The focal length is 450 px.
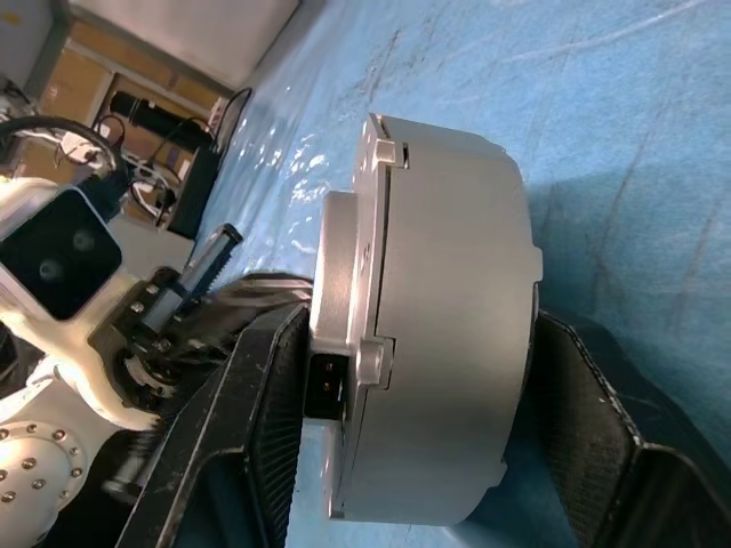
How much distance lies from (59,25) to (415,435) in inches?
44.69

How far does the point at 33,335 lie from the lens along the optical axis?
177mm

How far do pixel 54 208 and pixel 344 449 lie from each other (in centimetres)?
15.7

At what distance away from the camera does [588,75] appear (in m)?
0.130

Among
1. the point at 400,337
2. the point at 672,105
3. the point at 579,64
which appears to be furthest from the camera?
the point at 579,64

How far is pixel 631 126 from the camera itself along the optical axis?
110 millimetres

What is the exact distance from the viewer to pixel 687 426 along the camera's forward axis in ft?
0.199

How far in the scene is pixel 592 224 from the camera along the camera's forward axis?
108mm

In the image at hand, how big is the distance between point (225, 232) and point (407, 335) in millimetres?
161

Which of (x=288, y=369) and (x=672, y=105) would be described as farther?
(x=672, y=105)

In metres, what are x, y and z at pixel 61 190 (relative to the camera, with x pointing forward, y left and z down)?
(0.175, 0.117, -0.033)

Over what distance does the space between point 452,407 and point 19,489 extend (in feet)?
0.824

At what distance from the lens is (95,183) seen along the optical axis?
0.196 m

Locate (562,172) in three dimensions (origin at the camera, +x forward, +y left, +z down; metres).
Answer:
(0.123, -0.056, -0.028)

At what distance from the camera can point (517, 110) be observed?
0.503 ft

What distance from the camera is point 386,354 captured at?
7.4 centimetres

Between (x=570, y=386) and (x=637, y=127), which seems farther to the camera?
(x=637, y=127)

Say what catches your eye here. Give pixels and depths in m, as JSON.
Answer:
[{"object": "closed motor housing", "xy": [440, 330], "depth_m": 0.075}]
